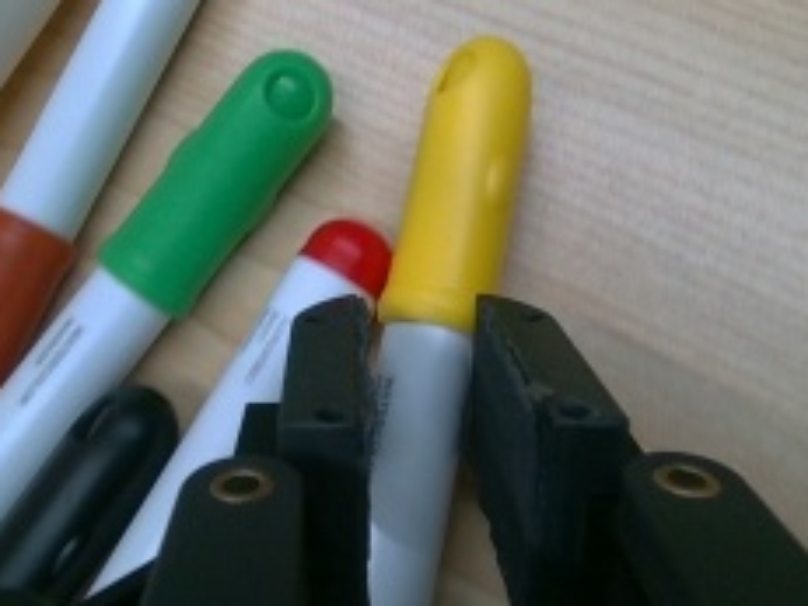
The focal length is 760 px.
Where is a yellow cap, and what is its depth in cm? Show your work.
Location: (470, 159)
Endpoints: (431, 321), (500, 38)
Size in pixels = sqrt((500 - 431)^2 + (321 - 38)^2) = 291 px
True size: about 3.7 cm
Depth = focal length * true size / size in pixels = 760 * 3.7 / 291 = 9.7 cm
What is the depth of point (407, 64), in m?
0.13
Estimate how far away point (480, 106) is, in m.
0.09
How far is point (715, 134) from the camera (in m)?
0.12
